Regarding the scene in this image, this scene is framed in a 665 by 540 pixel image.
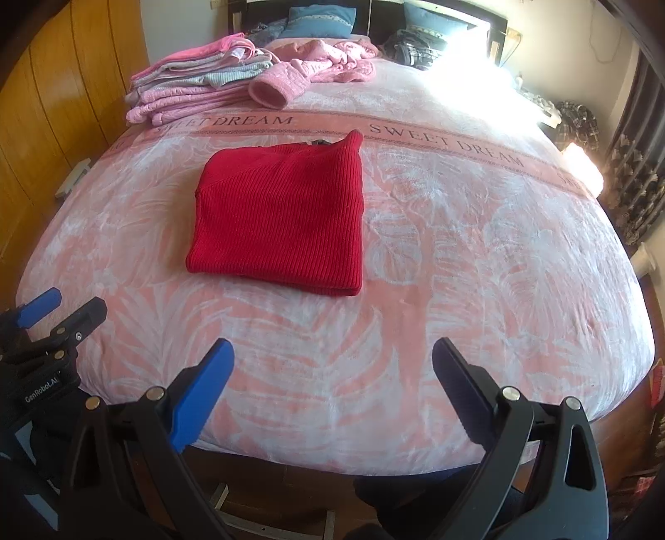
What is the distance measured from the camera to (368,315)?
0.270 metres

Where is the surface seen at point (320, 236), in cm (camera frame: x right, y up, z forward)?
(-1.5, 4.0, 28.1)

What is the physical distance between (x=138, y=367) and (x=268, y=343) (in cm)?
16.6

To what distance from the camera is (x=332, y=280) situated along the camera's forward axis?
265mm

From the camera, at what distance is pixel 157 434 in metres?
0.048

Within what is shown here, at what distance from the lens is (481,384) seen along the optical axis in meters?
0.074

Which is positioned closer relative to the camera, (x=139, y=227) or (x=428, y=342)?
(x=428, y=342)

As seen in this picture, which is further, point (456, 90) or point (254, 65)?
point (456, 90)

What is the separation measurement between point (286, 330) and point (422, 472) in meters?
0.213

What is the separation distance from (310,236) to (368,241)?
80mm

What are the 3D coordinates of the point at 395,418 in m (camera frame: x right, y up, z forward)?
(0.058, -0.139, 0.210)

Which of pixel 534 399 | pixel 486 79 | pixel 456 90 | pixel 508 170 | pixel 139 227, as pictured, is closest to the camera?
pixel 534 399

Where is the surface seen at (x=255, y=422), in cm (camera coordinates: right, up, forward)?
(-7.4, -14.1, 20.3)

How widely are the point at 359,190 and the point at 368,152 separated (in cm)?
17.2

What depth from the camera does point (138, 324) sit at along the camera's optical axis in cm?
24.2

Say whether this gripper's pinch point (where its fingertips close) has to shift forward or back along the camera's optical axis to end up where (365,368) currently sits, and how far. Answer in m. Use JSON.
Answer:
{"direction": "forward", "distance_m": 0.109}

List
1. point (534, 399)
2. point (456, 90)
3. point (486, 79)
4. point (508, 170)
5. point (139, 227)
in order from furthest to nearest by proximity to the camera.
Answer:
point (486, 79)
point (456, 90)
point (508, 170)
point (139, 227)
point (534, 399)

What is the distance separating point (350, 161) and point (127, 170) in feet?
1.701

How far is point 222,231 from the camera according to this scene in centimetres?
28.0

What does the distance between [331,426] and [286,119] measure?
57.9 centimetres

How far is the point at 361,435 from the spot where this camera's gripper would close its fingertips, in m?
0.138

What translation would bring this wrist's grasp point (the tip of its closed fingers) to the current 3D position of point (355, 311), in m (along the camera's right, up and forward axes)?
(0.022, -0.005, 0.143)

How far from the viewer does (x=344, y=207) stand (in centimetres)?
29.0

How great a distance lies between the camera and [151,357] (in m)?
0.223

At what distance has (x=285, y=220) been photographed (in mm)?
290

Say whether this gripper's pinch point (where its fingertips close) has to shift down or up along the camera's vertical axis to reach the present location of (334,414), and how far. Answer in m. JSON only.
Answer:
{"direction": "down", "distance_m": 0.096}

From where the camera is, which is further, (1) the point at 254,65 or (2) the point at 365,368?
(1) the point at 254,65
